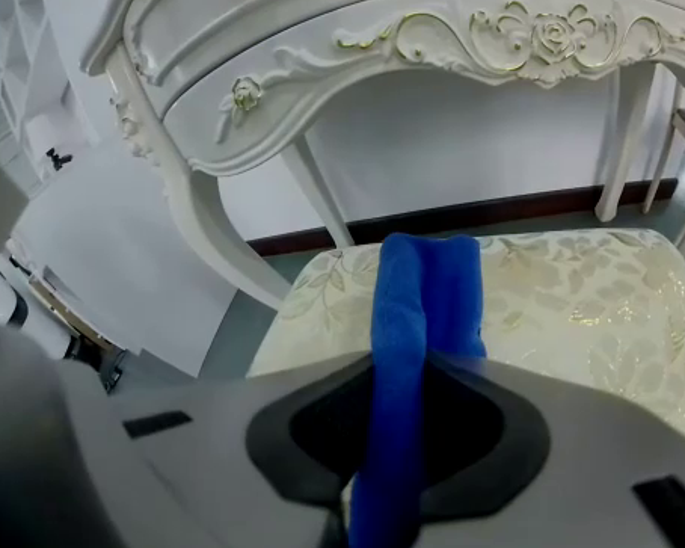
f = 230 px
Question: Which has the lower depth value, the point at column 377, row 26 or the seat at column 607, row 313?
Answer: the seat at column 607, row 313

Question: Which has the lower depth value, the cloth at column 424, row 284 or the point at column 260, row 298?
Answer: the cloth at column 424, row 284

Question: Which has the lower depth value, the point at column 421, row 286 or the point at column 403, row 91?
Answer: the point at column 421, row 286

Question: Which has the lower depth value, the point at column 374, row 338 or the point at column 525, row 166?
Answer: the point at column 374, row 338

